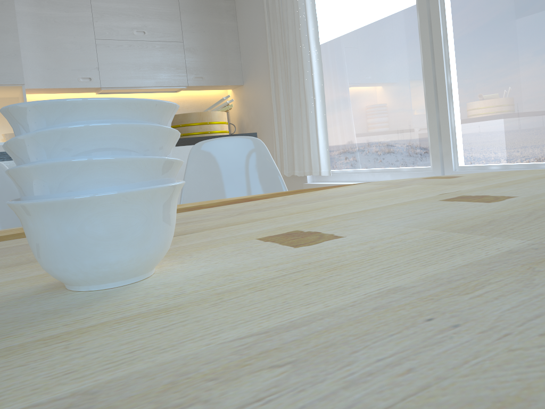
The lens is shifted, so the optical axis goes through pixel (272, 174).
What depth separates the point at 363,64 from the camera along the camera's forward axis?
3.41 m

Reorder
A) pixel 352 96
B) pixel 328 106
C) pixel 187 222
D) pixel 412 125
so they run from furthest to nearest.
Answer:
pixel 328 106 → pixel 352 96 → pixel 412 125 → pixel 187 222

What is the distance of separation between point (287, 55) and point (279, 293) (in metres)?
3.72

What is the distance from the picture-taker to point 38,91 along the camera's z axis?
13.1 feet

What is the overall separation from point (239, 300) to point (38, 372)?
13 centimetres

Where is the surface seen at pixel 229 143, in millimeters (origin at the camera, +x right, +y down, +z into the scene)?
(-150, -110, 1653)

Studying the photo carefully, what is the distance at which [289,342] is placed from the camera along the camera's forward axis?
25 centimetres

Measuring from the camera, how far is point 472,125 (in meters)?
2.71

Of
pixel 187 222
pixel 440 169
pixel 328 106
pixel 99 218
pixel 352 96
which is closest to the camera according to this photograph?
pixel 99 218

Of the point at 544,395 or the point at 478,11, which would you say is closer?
the point at 544,395

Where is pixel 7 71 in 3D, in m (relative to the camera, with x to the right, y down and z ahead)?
(-2.00, -0.78, 3.55)

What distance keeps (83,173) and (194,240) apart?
0.82 ft

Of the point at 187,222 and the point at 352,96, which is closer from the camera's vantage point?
the point at 187,222

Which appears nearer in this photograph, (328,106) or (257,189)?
(257,189)

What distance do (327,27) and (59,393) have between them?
12.3 ft

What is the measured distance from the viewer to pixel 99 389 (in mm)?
216

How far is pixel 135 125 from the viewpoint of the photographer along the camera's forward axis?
14.9 inches

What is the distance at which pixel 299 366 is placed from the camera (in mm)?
217

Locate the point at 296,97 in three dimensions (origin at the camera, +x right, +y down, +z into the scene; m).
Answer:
(0.19, -0.63, 3.85)

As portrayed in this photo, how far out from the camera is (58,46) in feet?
12.9

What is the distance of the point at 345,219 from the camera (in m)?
0.64

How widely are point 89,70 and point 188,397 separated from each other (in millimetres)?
4256

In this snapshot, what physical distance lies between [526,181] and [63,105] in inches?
31.6
